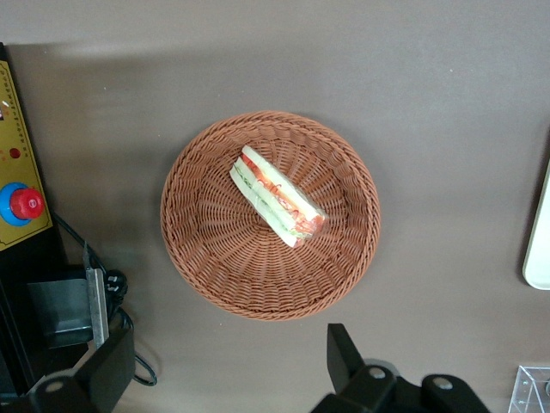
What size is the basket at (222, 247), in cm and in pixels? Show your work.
Actual span ~ 28.8 cm
Edge pixels: (161, 215), (379, 215)
Apparent span = 379 - 161 = 218 px
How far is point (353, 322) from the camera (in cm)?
54.3
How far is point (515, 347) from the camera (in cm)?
54.1
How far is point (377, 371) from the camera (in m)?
0.109
